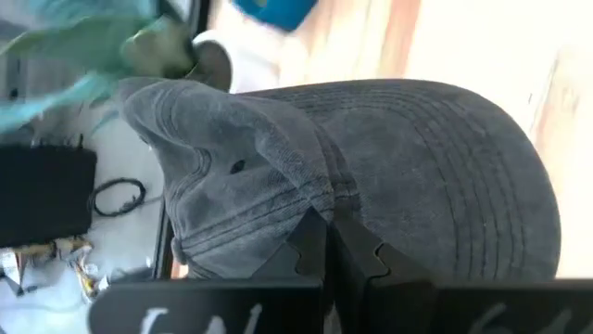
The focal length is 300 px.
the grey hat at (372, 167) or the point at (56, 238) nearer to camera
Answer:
grey hat at (372, 167)
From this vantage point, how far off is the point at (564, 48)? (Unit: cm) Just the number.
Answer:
22.5
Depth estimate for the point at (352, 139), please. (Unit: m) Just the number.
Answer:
0.122
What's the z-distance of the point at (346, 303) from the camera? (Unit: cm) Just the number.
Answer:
7.8
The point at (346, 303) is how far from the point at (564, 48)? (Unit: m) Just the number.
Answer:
0.271
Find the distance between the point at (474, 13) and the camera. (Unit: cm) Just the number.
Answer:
25.3
